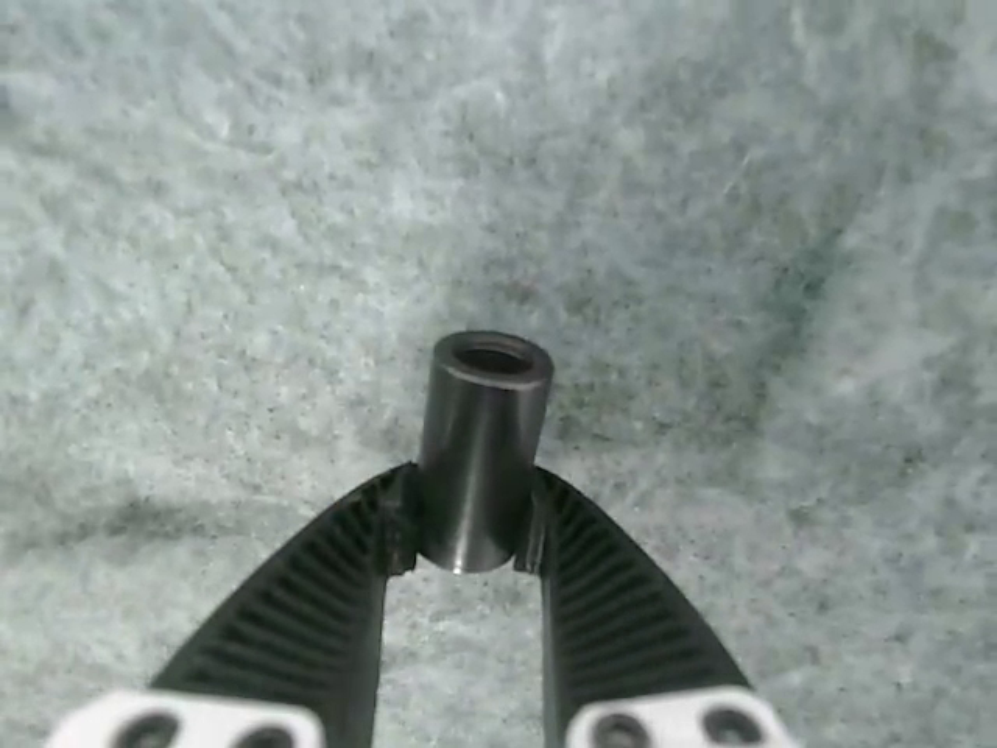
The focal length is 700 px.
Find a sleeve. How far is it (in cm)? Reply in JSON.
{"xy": [480, 435], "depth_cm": 10.0}
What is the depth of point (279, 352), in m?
0.129
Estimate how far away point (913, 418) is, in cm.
12.5
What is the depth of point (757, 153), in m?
0.116
